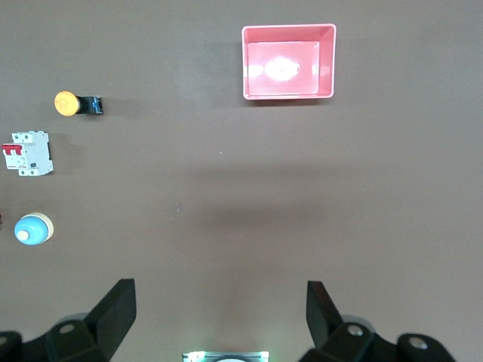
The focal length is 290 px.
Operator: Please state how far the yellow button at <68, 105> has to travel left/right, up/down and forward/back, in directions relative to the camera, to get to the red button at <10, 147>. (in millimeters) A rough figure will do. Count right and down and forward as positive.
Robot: (-115, +65, +28)
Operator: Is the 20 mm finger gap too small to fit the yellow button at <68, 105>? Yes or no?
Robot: Yes
